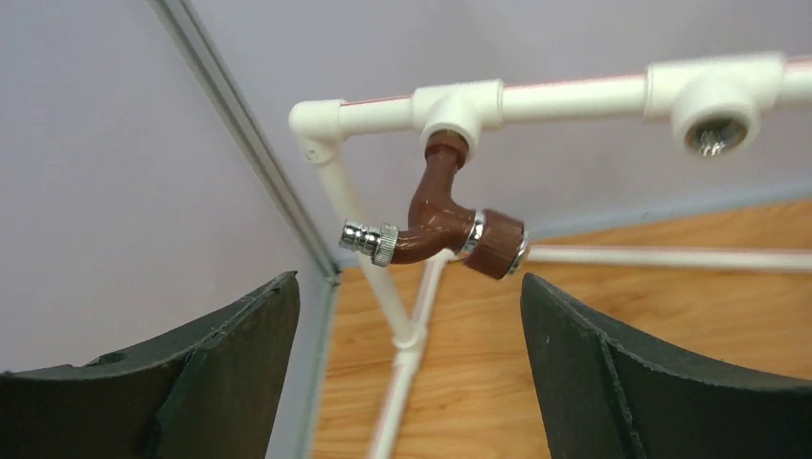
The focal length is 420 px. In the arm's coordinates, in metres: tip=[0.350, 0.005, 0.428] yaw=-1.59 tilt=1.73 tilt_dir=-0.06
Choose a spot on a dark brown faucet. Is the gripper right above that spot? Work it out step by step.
Dark brown faucet: at (436, 215)
Spot straight below the gripper: below the picture
Offset right in the picture ≈ 0.006 m
Offset up in the picture ≈ 0.077 m
Picture right, in the arm's axes = (cos(yaw), sin(yaw)) = (cos(-1.59), sin(-1.59)) = (-0.019, -1.000)
Picture up, in the arm's axes = (-sin(yaw), cos(yaw)) = (1.000, -0.019)
Move = offset right * picture right + offset up * picture up = 0.006 * (-0.019, -1.000) + 0.077 * (1.000, -0.019) = (0.077, -0.007) m
Goal = tip + move = (0.350, 0.005) + (0.077, -0.007) = (0.427, -0.002) m
Length of the move = sqrt(0.077^2 + (-0.007)^2) = 0.077 m
Lined up (within 0.02 m)? 0.077 >= 0.02, so no
